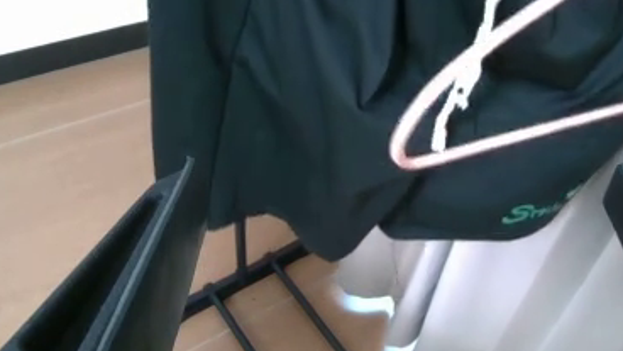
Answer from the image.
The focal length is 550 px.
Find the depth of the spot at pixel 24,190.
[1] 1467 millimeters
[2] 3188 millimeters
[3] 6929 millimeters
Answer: [1] 1467 millimeters
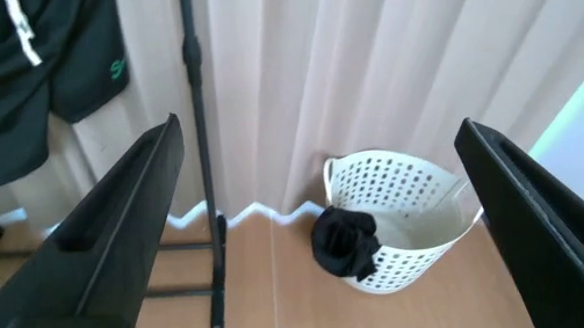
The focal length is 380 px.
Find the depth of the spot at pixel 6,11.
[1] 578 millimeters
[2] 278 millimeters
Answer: [1] 578 millimeters
